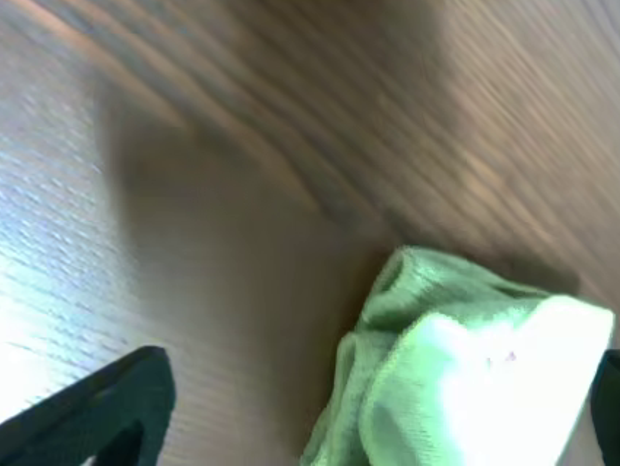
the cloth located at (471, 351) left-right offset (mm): right 42
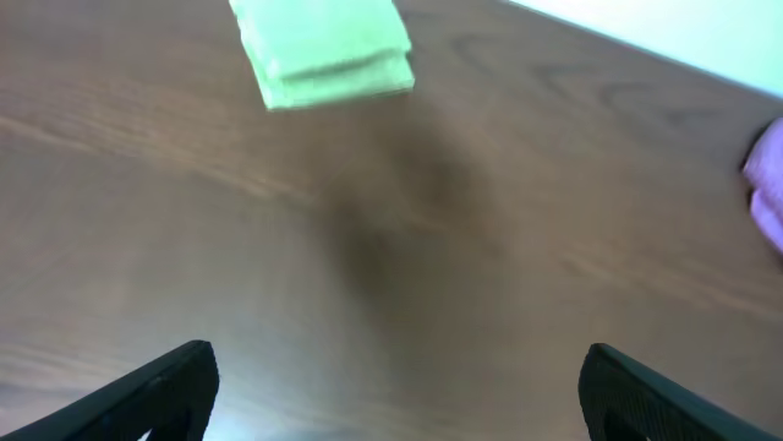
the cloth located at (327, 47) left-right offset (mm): left 65
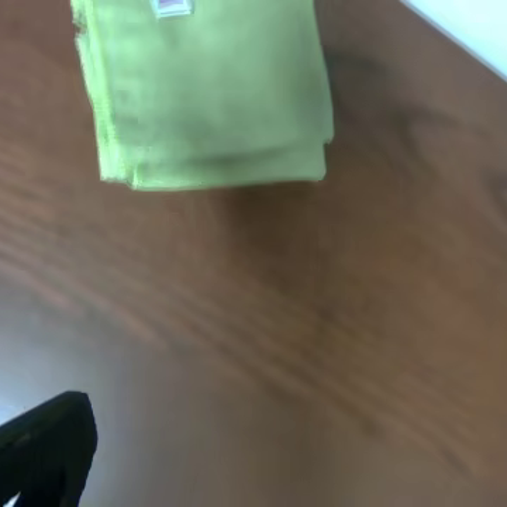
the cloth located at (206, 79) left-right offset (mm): left 62
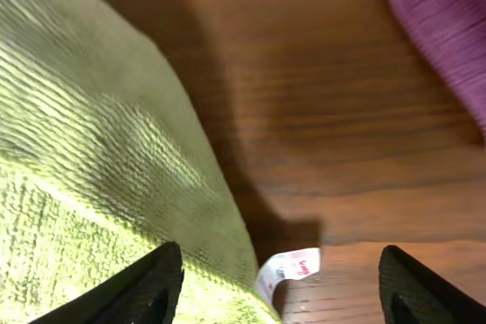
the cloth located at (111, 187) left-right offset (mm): left 56
